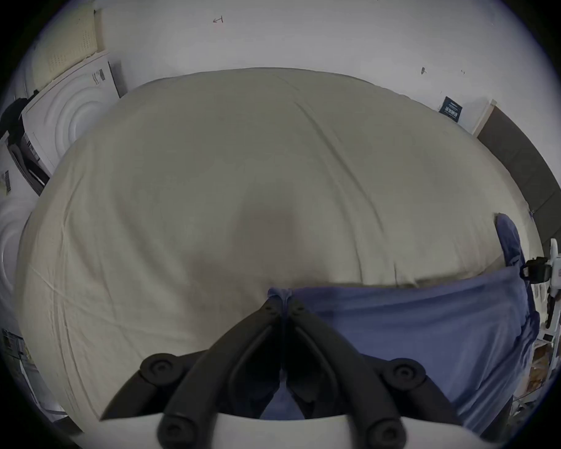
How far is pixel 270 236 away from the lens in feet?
0.450

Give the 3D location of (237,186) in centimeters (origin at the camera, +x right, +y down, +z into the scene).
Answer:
(-4.1, -3.6, 16.2)

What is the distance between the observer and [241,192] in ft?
0.519

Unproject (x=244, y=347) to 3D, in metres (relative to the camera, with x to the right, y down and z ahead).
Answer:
(-0.016, 0.053, 0.062)

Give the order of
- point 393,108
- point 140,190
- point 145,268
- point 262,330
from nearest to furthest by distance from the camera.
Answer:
point 262,330 < point 145,268 < point 140,190 < point 393,108

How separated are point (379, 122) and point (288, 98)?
189 mm

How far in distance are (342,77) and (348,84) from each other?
0.164m

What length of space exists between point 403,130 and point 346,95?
0.179m

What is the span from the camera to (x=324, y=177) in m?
0.174

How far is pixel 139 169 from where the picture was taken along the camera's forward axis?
0.578 feet

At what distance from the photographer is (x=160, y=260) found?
0.122m

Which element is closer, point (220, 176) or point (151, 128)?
point (220, 176)

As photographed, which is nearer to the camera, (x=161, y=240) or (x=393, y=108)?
(x=161, y=240)

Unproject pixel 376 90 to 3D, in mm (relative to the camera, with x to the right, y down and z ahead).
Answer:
(362, -515, 471)

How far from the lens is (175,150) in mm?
192

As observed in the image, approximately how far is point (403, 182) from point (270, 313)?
215 mm

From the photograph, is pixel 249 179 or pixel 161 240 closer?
pixel 161 240

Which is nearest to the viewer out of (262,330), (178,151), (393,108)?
(262,330)

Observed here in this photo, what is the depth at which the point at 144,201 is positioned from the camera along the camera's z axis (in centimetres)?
15.0

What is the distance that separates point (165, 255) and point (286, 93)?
1.266ft

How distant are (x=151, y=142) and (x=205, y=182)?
0.159 metres

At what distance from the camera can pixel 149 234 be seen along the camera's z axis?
0.435 ft

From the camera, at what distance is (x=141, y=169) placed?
0.176 metres
